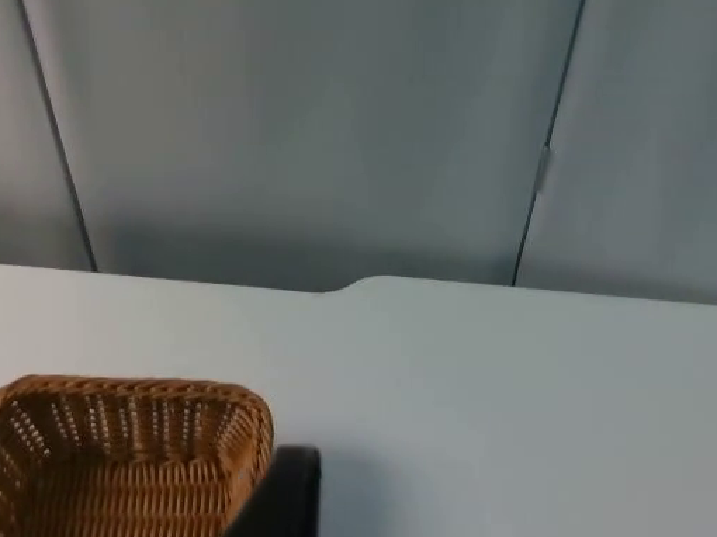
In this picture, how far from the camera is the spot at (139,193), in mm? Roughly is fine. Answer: 760 mm
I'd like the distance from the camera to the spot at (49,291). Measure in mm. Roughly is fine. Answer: 734 mm
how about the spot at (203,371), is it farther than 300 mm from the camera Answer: yes
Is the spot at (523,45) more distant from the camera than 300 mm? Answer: yes
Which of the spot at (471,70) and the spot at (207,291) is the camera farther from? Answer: the spot at (207,291)
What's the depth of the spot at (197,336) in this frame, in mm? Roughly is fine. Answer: 704 mm
